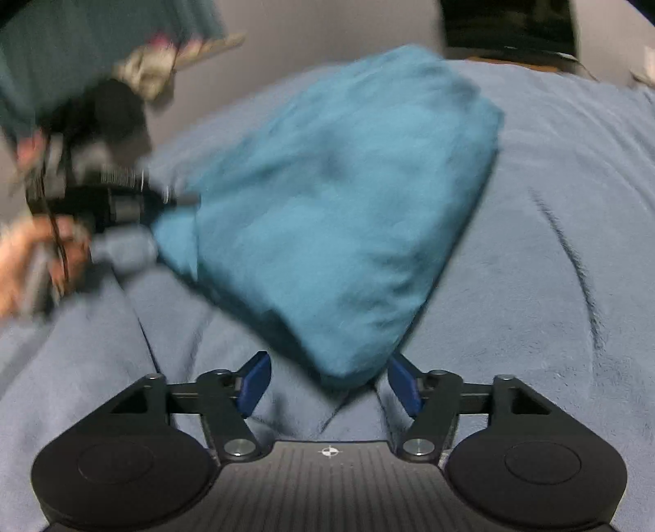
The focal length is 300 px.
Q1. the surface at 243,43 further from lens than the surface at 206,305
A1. yes

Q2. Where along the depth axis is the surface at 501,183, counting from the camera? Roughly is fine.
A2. 321 mm

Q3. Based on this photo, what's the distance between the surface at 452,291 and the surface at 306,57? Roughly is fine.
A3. 2379 mm

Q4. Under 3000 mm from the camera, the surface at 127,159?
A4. yes

